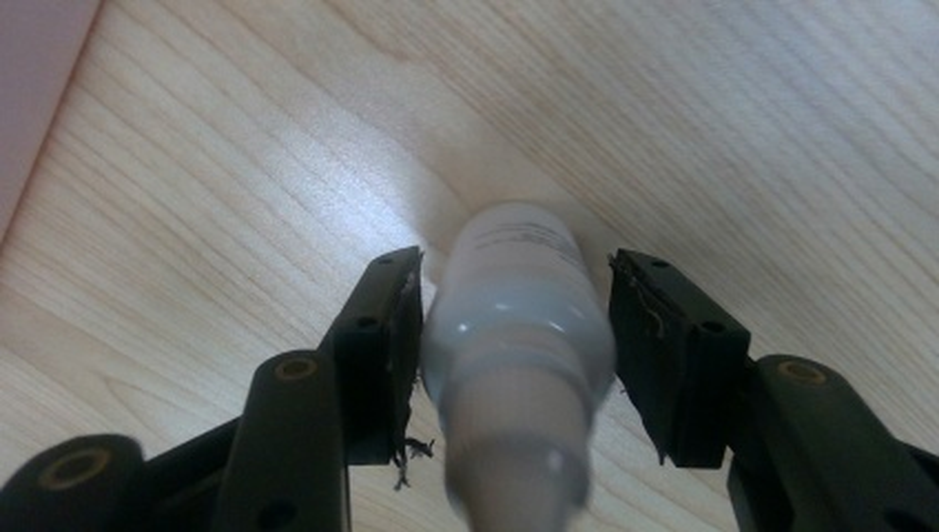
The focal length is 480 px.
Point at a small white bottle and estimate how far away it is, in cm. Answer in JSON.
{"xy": [517, 344], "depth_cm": 6.6}
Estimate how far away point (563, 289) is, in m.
0.072
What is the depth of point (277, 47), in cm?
10.8
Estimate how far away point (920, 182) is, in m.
0.108
